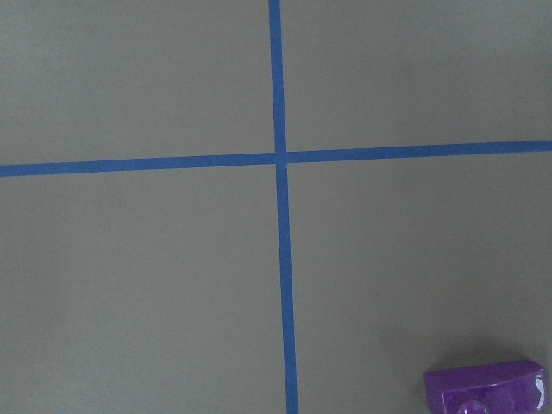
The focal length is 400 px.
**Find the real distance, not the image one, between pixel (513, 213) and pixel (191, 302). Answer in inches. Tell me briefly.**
The real-world distance between pixel (513, 213) and pixel (191, 302) is approximately 11.3 inches.

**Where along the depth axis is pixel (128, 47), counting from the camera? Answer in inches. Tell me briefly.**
From the lens, pixel (128, 47) is about 13.7 inches away.

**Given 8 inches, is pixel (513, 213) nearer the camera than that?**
no

